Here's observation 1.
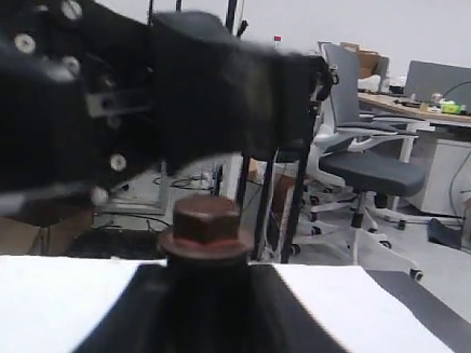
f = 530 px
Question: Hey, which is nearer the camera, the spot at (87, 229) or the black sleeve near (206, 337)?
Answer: The black sleeve near (206, 337)

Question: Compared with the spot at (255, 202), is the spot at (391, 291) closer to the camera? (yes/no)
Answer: Yes

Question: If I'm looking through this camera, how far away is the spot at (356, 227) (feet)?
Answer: ~10 feet

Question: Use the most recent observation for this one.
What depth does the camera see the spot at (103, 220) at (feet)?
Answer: ~10 feet

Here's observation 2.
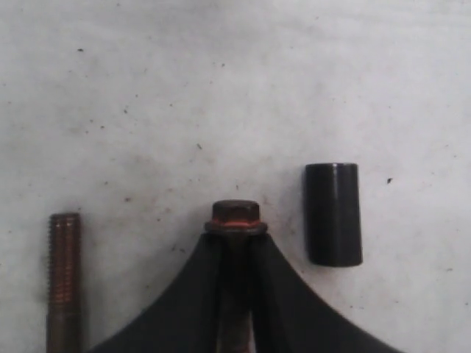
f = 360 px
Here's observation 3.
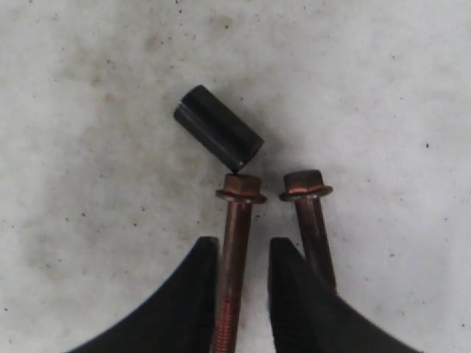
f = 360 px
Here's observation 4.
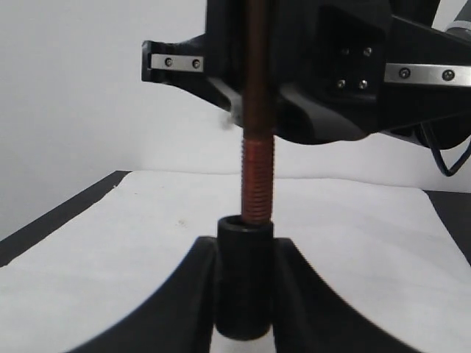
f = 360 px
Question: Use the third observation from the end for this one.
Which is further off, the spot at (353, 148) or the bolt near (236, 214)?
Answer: The spot at (353, 148)

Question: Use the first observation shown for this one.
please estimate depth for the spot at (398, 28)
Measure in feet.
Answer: ~17 feet

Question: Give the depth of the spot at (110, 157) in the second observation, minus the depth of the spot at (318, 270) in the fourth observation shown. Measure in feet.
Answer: -1 foot

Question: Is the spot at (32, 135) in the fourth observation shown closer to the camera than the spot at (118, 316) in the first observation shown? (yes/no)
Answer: No

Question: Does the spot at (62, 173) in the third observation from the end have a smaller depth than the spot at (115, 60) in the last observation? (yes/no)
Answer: Yes

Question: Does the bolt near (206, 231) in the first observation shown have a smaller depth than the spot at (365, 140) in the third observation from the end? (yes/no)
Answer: Yes

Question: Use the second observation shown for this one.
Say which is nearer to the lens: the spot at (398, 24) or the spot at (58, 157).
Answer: The spot at (58, 157)

